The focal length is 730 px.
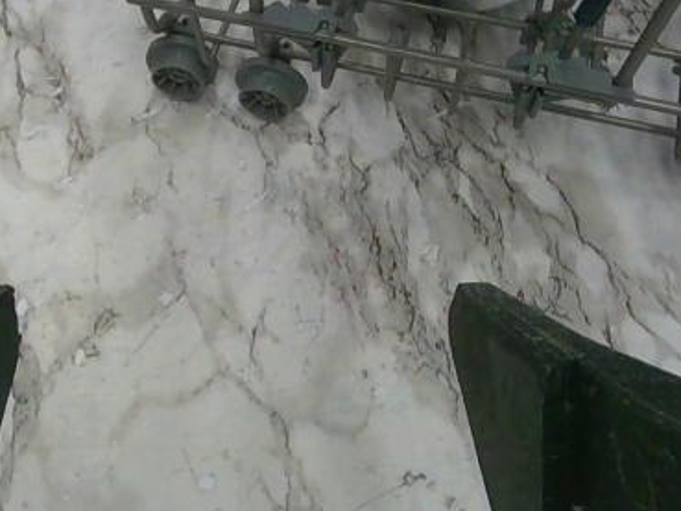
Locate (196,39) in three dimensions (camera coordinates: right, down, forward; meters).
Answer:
(-0.068, -0.102, 0.332)

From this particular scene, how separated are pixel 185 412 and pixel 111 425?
0.106 ft

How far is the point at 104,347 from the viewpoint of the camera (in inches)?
12.60

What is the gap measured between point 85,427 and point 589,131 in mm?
275

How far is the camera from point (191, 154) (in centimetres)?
35.8

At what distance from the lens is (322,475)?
1.000 feet

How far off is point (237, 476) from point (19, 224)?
0.525ft

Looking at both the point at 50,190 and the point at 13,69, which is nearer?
the point at 50,190

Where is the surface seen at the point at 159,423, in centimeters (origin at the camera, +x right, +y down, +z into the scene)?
(-7.8, 7.2, 30.9)

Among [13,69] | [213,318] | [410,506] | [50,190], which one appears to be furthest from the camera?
[13,69]

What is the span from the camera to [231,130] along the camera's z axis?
363mm

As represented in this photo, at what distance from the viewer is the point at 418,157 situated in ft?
1.182

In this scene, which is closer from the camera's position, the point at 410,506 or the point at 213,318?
the point at 410,506

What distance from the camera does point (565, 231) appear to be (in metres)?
0.349

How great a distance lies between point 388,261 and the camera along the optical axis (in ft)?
1.116

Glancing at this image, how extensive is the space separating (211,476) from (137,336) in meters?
0.070

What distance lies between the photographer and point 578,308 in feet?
1.098

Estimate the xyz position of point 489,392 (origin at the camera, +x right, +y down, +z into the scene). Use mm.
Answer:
(25, 23, 130)

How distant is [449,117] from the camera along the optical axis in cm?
36.9

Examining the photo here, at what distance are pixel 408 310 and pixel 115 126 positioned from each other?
6.87 inches

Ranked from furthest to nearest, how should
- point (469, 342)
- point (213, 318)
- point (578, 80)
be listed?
point (213, 318), point (578, 80), point (469, 342)

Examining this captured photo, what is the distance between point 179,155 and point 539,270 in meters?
0.180

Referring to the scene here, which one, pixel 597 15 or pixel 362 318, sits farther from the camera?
pixel 362 318
